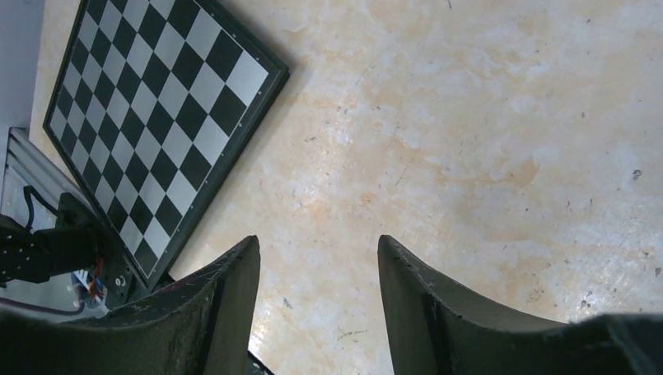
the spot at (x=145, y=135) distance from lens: 391 mm
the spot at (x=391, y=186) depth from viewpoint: 277 mm
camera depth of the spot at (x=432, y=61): 255 mm
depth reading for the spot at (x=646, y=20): 198 mm
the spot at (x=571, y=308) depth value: 224 mm
